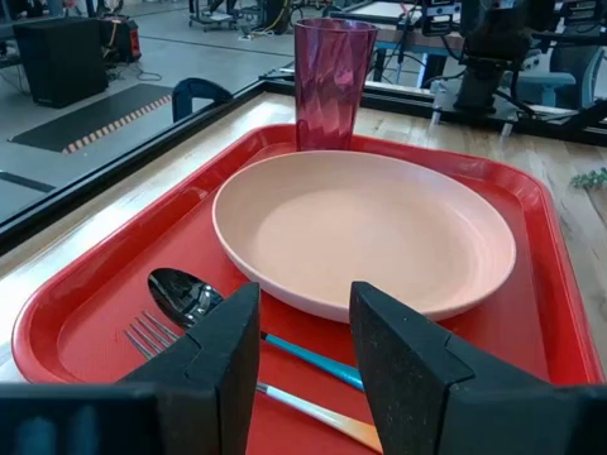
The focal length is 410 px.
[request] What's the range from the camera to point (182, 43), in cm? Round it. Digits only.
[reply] 497
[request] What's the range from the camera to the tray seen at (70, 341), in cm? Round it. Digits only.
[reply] 26
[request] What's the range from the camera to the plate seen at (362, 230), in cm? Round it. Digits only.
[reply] 39
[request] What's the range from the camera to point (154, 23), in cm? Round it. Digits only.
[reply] 566
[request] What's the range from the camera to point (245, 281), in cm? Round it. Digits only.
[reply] 33
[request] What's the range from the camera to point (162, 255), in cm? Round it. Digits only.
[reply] 34
